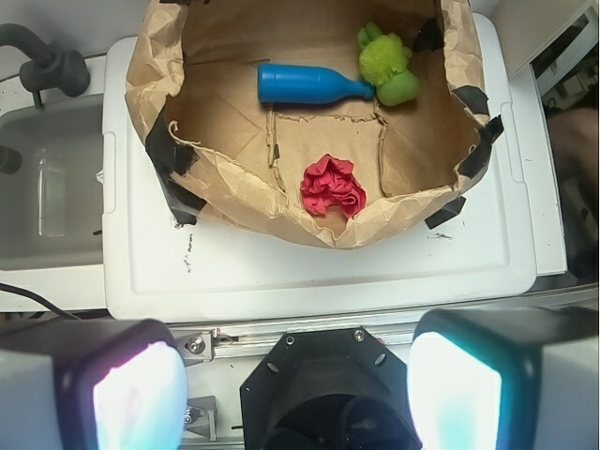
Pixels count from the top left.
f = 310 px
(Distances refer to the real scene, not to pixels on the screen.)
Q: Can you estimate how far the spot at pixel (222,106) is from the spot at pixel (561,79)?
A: 14.1 in
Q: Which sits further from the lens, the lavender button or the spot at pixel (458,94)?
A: The camera can't see the lavender button from here.
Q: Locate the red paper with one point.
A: (333,186)
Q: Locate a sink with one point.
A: (48,187)
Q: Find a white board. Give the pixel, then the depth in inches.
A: (309,273), 11.1 in
